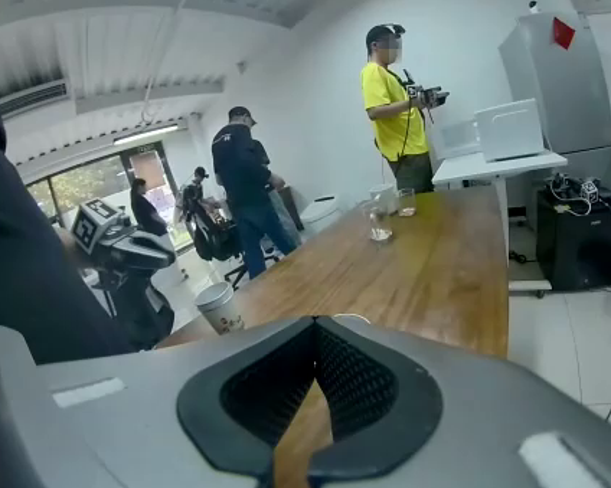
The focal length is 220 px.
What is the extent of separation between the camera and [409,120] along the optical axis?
110.6cm

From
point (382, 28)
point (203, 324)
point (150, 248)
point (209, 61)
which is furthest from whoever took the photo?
point (209, 61)

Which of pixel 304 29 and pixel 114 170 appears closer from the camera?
pixel 304 29

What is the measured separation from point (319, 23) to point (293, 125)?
1323 mm

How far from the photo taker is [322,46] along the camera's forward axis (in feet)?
6.025

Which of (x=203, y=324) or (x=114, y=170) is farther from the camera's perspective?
(x=114, y=170)

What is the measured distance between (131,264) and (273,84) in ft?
10.304

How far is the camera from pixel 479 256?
0.360 metres

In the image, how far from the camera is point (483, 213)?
0.490m

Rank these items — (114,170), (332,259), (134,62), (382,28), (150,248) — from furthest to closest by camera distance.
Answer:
(114,170) > (134,62) > (382,28) > (332,259) > (150,248)

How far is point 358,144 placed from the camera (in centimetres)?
219.1

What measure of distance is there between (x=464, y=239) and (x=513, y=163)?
695 millimetres

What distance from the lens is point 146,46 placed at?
1542 millimetres

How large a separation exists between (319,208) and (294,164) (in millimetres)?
917

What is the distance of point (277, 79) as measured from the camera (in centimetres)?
243.5

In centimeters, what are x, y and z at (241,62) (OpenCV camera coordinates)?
(-106.7, -282.1, 266.3)

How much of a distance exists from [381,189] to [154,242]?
68.8cm

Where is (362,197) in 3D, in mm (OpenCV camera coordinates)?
(680, -542, 2494)

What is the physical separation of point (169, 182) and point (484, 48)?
5.657m

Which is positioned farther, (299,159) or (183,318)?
(299,159)

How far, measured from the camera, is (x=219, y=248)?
6.980ft

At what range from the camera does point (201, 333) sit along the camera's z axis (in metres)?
0.466

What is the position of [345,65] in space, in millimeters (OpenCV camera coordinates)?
(408, -1872, 1807)
